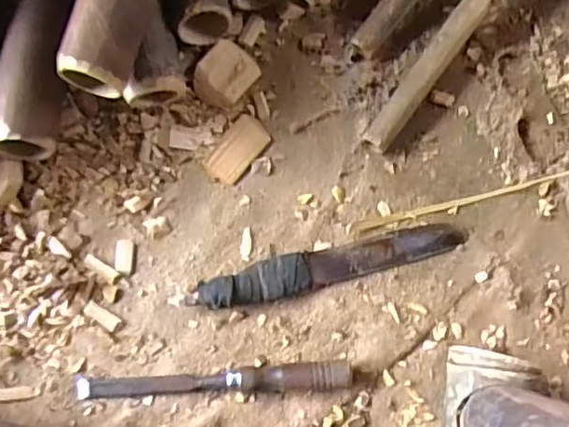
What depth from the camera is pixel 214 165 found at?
1.846 ft

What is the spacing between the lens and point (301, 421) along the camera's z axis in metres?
0.517

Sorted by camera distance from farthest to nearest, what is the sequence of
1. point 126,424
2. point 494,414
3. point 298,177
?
point 298,177 → point 126,424 → point 494,414

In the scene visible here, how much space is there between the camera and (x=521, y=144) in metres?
0.574

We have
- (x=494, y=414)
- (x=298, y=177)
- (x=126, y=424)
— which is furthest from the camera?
(x=298, y=177)

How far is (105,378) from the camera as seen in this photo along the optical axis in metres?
0.523

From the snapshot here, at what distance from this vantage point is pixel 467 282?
0.551 m

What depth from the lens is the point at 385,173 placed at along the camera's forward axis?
0.570 meters

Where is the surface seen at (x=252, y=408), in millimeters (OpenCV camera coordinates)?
(-29, 176, 521)

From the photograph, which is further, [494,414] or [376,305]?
[376,305]

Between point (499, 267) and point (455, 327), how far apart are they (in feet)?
0.236

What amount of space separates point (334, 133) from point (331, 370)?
22.7 centimetres

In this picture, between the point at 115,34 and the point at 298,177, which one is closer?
the point at 115,34

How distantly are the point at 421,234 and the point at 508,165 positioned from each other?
111 millimetres

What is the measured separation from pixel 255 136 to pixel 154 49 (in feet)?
0.412

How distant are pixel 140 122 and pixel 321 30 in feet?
0.680

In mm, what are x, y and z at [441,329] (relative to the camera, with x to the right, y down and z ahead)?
(146, 107, 540)

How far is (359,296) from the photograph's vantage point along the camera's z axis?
0.543m

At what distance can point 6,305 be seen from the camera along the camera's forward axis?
1.704ft

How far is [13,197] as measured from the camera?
52.8 centimetres

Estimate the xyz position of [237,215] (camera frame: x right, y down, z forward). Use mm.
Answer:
(-46, 2, 557)

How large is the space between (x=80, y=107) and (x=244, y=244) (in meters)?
0.205

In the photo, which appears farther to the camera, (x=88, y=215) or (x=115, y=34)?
(x=88, y=215)
